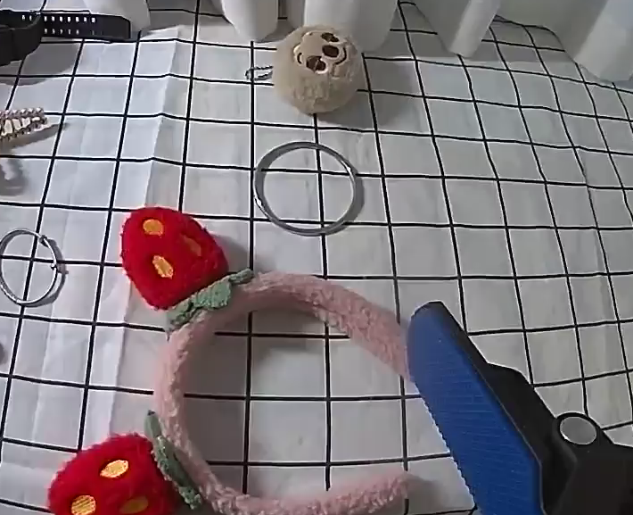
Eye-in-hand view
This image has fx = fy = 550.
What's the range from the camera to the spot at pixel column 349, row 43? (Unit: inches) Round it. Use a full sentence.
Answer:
From the lens, the spot at pixel column 349, row 43 is about 15 inches away.
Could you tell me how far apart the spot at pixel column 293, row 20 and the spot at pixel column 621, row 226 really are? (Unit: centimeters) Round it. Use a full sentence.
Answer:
The distance separating the spot at pixel column 293, row 20 and the spot at pixel column 621, row 226 is roughly 33 centimeters.
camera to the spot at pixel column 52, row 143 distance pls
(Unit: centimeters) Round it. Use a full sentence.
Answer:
Measured from the camera, the spot at pixel column 52, row 143 is 35 centimeters away.
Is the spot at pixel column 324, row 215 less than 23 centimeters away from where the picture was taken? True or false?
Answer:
false
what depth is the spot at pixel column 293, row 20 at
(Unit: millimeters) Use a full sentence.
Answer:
Relative to the camera, the spot at pixel column 293, row 20 sits at a depth of 424 millimeters.
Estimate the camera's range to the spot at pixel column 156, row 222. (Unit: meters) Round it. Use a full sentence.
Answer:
The spot at pixel column 156, row 222 sits 0.31 meters from the camera.
